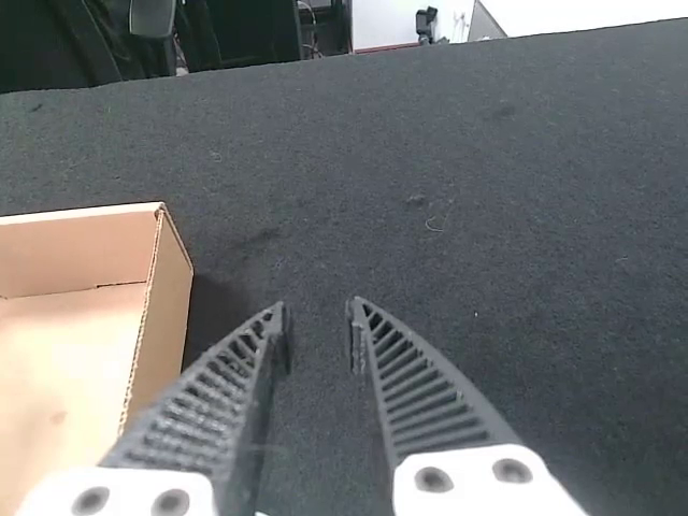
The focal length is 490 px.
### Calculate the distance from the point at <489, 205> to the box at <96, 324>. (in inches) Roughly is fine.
8

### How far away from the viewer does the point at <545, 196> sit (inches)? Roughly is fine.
11

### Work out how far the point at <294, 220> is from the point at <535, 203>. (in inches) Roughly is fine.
5

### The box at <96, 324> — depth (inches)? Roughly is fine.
9

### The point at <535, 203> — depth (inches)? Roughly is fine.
10

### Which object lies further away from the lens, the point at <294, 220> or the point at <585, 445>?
point at <294, 220>

